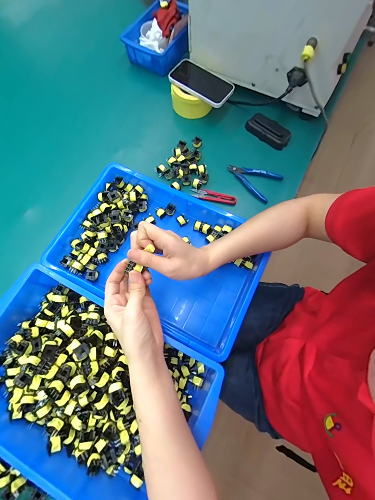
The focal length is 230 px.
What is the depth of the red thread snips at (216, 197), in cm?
50.7
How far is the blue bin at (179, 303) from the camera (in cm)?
43.1
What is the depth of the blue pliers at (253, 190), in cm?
52.1
